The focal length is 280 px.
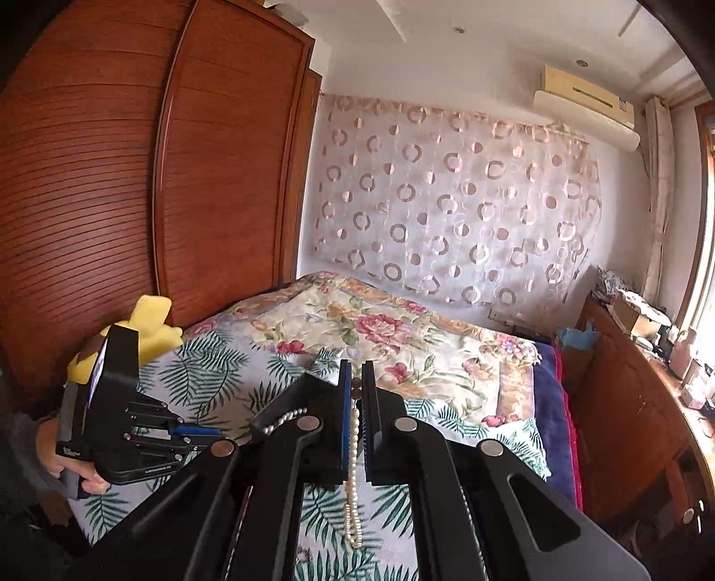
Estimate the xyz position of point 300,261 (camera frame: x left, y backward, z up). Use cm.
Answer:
(52.4, -251.7, 37.0)

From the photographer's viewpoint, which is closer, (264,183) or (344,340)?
(344,340)

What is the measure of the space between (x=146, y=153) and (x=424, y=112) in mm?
1850

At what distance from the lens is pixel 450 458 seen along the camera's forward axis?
0.206ft

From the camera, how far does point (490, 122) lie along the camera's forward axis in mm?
1490

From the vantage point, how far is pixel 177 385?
1.244 ft

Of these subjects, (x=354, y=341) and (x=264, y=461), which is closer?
(x=264, y=461)

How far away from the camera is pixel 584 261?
1484 mm

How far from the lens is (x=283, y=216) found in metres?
1.37

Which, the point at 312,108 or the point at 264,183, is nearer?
the point at 264,183

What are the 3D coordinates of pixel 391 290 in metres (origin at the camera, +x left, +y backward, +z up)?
(-0.286, -2.248, 0.088)

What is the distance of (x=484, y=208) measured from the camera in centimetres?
173.7

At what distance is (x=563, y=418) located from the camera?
731 millimetres

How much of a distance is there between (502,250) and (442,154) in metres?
0.82

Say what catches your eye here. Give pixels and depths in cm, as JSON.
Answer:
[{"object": "wardrobe", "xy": [134, 179], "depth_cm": 61.2}]

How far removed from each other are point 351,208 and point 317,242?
1.508ft

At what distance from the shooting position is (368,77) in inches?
67.60

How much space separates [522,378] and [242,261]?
1.36 m
